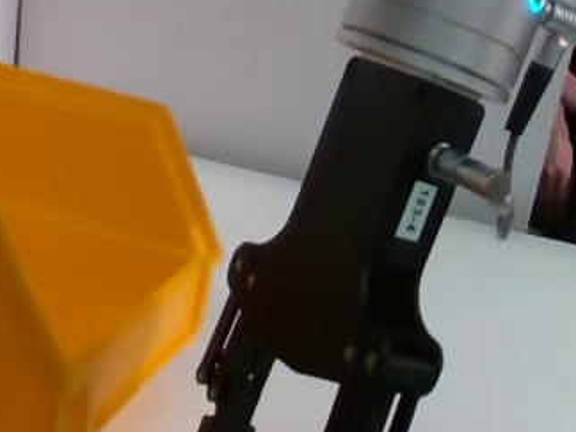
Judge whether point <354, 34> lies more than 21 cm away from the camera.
yes

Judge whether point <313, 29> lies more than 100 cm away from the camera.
no

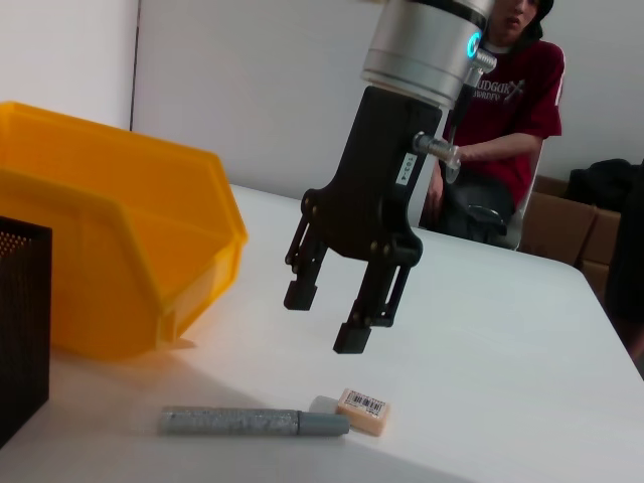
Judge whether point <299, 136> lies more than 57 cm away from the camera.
yes

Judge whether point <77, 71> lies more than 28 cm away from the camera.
yes

